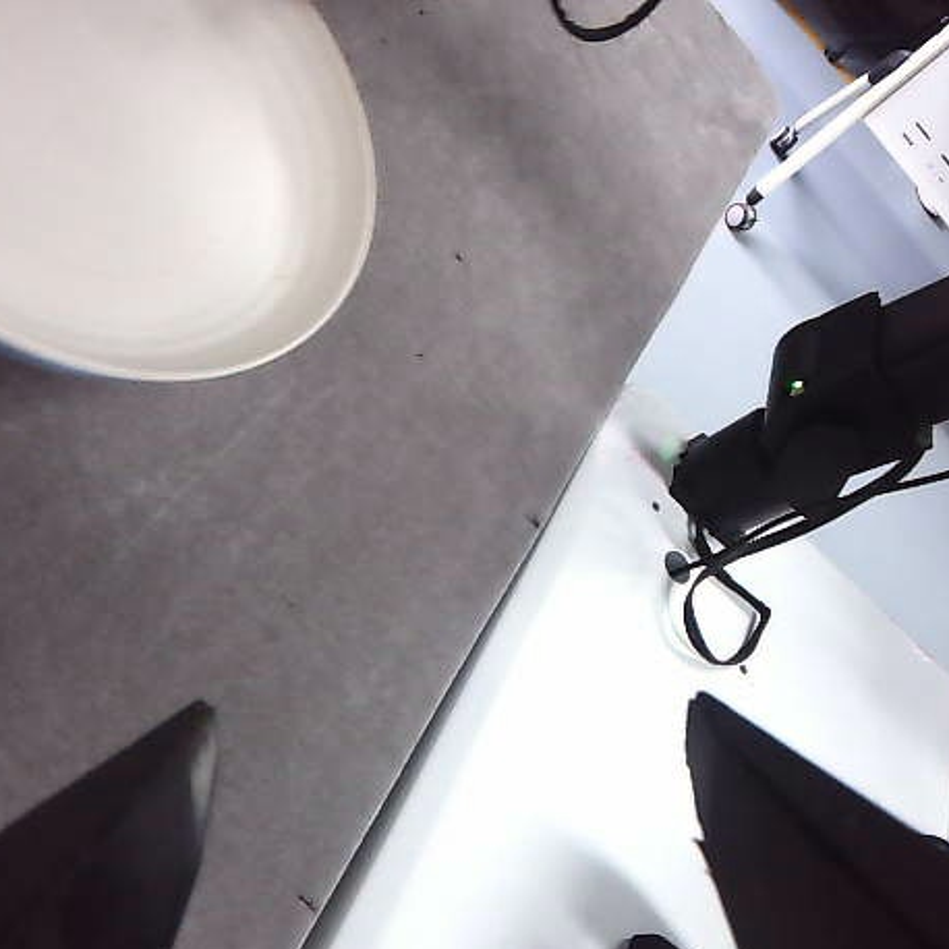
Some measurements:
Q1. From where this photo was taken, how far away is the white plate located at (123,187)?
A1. About 40.6 centimetres.

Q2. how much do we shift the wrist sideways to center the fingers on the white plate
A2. Left: 14.3 centimetres.

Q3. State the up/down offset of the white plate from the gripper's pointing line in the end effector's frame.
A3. Up: 5.4 centimetres.

